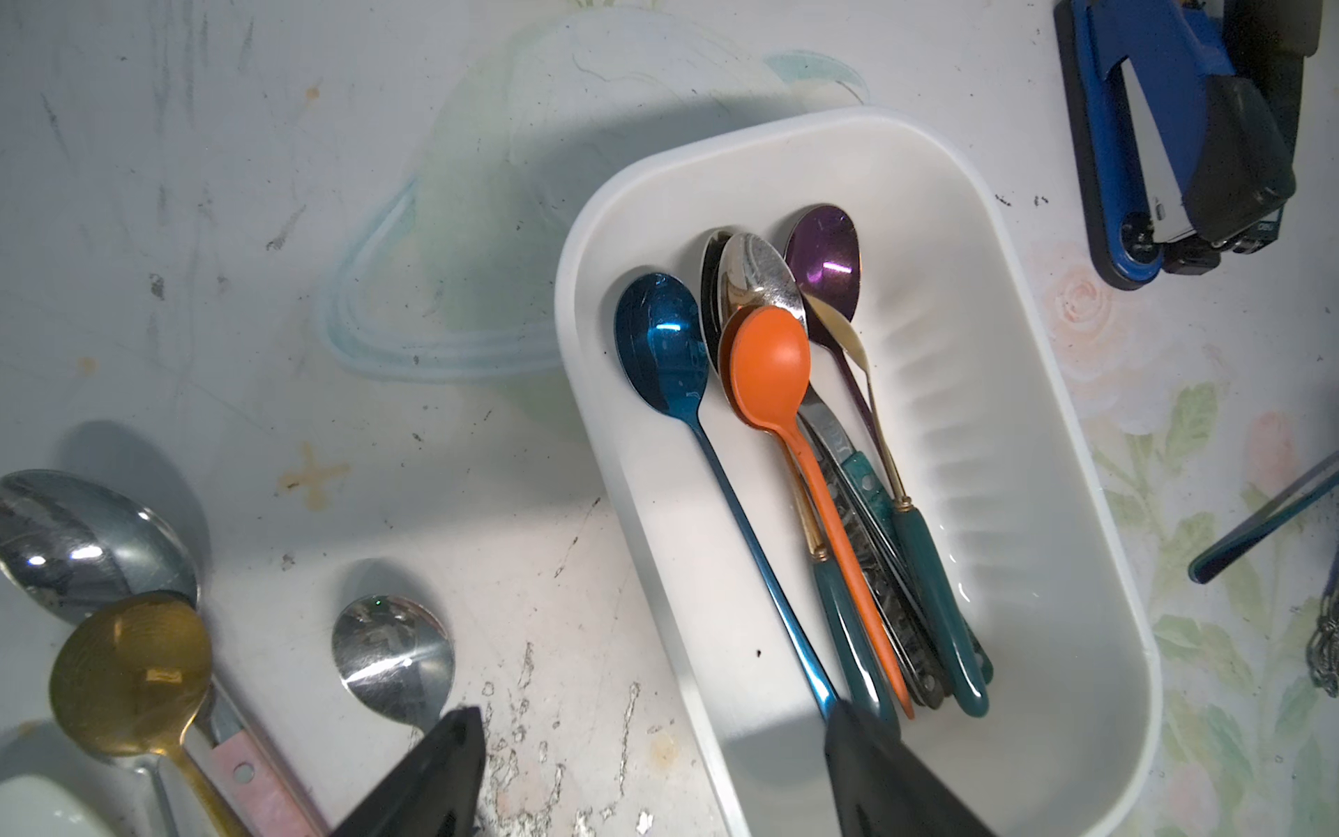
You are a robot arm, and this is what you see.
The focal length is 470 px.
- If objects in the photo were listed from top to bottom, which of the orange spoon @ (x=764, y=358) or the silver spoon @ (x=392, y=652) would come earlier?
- the orange spoon
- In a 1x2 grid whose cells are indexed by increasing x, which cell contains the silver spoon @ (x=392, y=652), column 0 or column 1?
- column 0
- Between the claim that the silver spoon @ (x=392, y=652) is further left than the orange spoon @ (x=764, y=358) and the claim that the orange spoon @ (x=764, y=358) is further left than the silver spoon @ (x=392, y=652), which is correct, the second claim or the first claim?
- the first claim
